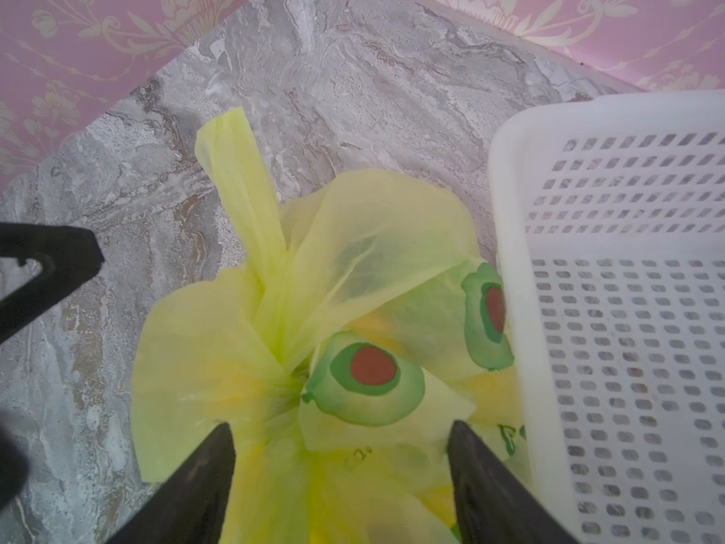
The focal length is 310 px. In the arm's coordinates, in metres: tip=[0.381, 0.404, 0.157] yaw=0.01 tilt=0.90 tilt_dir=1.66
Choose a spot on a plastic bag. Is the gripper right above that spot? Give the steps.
Plastic bag: pixel (340, 344)
Going straight down, the gripper lands at: (336, 438)
Offset right in the picture ~ 0.002 m
Offset up in the picture ~ 0.028 m
Picture right, in the arm's axes = (cos(yaw), sin(yaw)) = (cos(0.01), sin(0.01)) = (1.000, 0.010)
Picture up, in the arm's axes = (-sin(yaw), cos(yaw)) = (-0.010, 1.000)
Move = offset right * picture right + offset up * picture up = 0.002 * (1.000, 0.010) + 0.028 * (-0.010, 1.000) = (0.002, 0.028) m
Goal = tip + move = (0.381, 0.404) + (0.002, 0.028) = (0.383, 0.432) m
Distance to move = sqrt(0.002**2 + 0.028**2) = 0.028 m
Lined up (within 0.02 m)? 0.028 >= 0.02, so no
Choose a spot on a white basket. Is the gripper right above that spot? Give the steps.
White basket: pixel (630, 182)
Going straight down, the gripper lands at: (336, 438)
Offset right in the picture ~ 0.187 m
Offset up in the picture ~ 0.133 m
Picture right, in the arm's axes = (cos(yaw), sin(yaw)) = (cos(0.01), sin(0.01)) = (1.000, 0.010)
Picture up, in the arm's axes = (-sin(yaw), cos(yaw)) = (-0.010, 1.000)
Move = offset right * picture right + offset up * picture up = 0.187 * (1.000, 0.010) + 0.133 * (-0.010, 1.000) = (0.186, 0.135) m
Goal = tip + move = (0.381, 0.404) + (0.186, 0.135) = (0.567, 0.539) m
Distance to move = sqrt(0.186**2 + 0.135**2) = 0.230 m
Lined up (within 0.02 m)? 0.230 >= 0.02, so no
